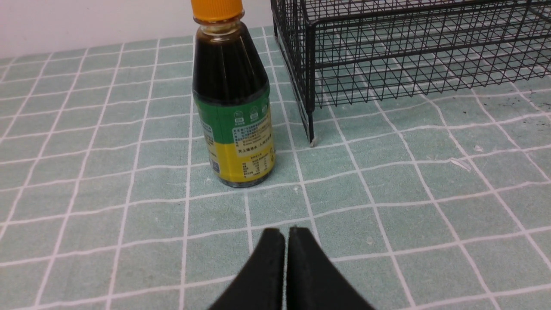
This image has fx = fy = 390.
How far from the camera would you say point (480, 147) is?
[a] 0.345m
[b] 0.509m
a
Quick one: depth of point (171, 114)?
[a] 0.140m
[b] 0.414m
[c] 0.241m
b
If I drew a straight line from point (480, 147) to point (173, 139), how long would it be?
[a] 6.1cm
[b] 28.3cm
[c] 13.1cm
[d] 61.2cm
b
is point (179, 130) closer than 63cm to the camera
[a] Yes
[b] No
a
